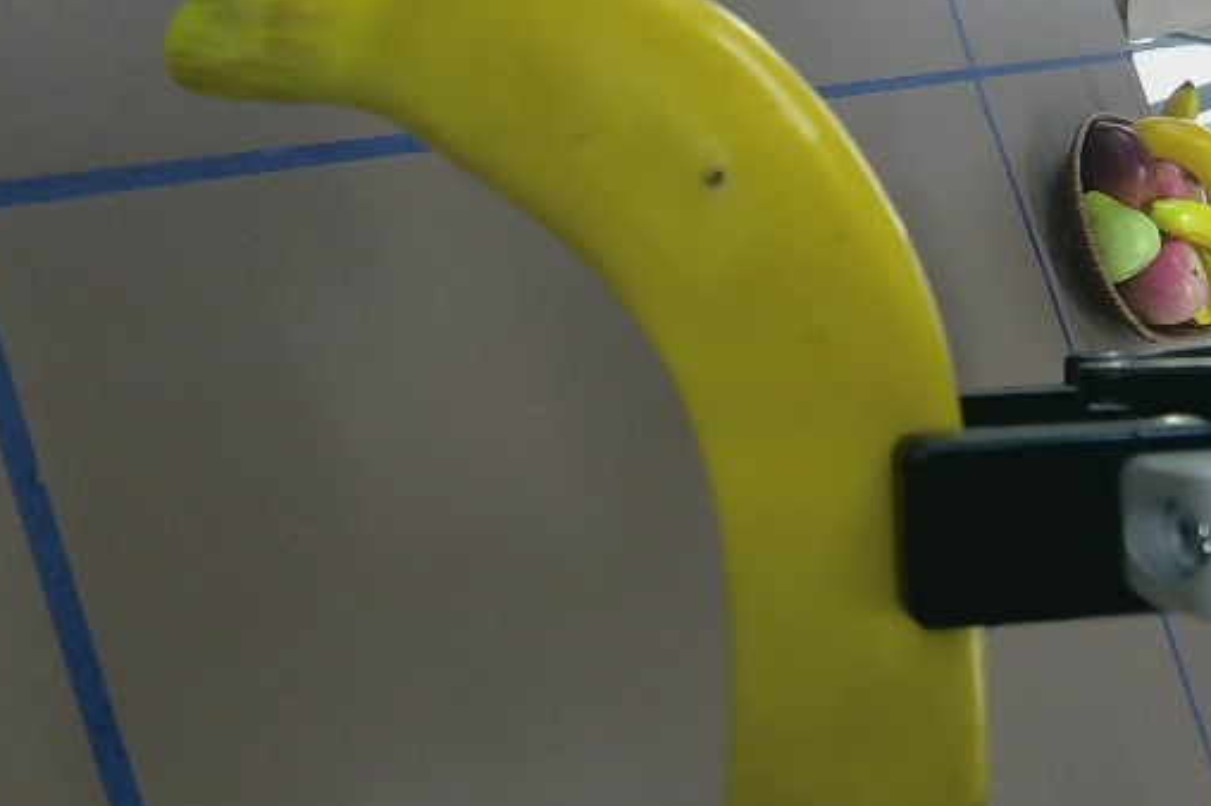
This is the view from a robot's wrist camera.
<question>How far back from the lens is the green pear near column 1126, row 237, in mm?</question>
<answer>roughly 989mm</answer>
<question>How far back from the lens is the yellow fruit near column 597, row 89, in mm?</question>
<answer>roughly 133mm</answer>
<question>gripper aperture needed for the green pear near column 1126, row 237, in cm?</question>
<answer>roughly 5.2cm</answer>
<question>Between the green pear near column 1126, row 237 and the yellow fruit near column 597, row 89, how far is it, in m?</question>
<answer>roughly 0.930m</answer>
